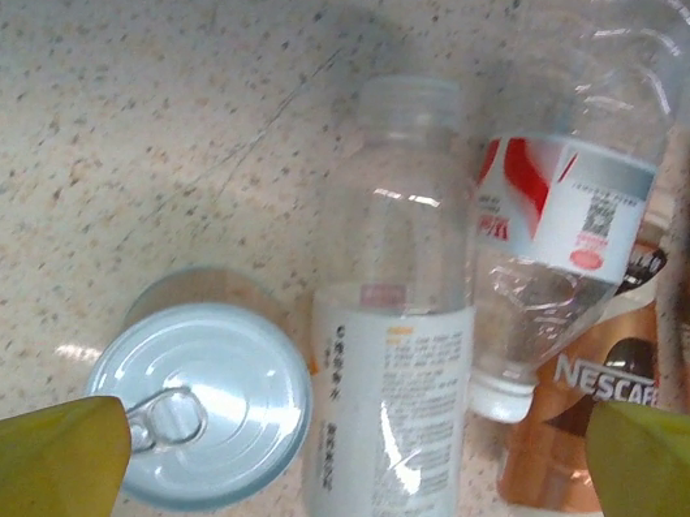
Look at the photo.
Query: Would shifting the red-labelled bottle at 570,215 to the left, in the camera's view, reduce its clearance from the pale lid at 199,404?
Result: Yes.
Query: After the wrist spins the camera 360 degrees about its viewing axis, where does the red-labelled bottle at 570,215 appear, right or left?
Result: Right.
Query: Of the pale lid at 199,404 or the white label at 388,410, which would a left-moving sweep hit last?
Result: The pale lid.
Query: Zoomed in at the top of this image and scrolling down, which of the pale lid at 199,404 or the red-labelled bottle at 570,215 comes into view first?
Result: The red-labelled bottle.
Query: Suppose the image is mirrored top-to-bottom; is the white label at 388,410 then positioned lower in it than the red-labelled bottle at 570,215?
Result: No.
